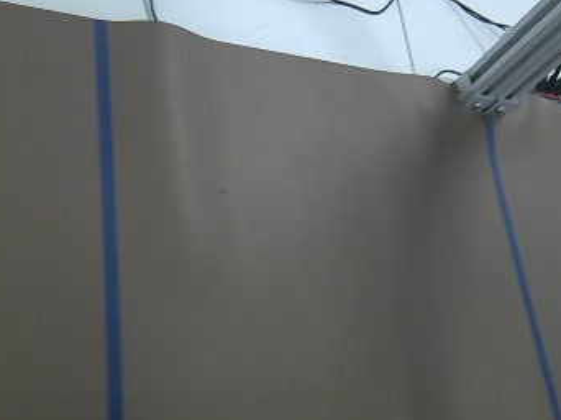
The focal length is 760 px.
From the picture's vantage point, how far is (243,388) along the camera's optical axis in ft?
1.863

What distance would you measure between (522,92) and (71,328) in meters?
0.513

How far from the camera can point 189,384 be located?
552 mm

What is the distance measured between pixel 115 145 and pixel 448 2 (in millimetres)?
605

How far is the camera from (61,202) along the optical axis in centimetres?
57.6

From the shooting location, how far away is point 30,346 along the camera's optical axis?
523 mm

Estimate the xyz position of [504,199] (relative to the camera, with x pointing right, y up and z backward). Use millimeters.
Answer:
(231, 12, -769)

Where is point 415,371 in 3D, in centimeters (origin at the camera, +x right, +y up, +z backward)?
(11.5, -13.8, -63.4)

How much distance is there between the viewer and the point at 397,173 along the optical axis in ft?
2.373

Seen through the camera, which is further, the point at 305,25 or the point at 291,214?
the point at 305,25

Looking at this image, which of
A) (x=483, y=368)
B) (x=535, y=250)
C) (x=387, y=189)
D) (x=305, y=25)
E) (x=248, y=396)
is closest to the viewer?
(x=248, y=396)

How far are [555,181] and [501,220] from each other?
0.358 ft

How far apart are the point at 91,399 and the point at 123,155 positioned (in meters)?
0.192

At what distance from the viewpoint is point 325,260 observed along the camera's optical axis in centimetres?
64.7

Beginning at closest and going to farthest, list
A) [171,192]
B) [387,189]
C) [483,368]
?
[171,192]
[483,368]
[387,189]

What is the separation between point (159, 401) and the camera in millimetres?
540

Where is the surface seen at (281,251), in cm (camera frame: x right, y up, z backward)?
(0.1, -3.5, -63.3)

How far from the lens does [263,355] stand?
0.586 m

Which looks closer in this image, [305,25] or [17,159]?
[17,159]

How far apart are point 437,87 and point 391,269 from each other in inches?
9.12

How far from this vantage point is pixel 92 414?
0.519 metres

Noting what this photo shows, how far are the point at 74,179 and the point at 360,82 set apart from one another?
30.1 cm
